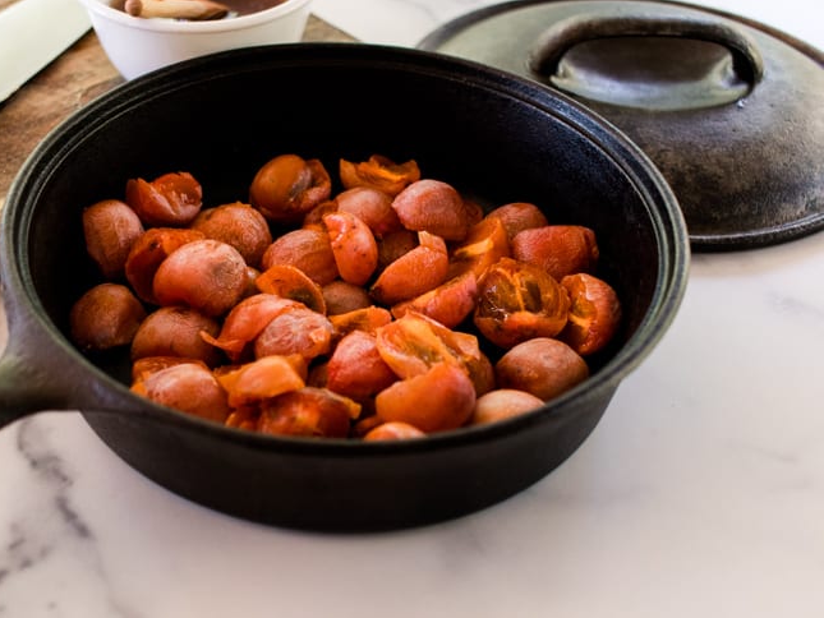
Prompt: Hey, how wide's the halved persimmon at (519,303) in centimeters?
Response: 3.4 centimeters

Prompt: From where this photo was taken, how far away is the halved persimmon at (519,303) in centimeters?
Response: 54.9 centimeters

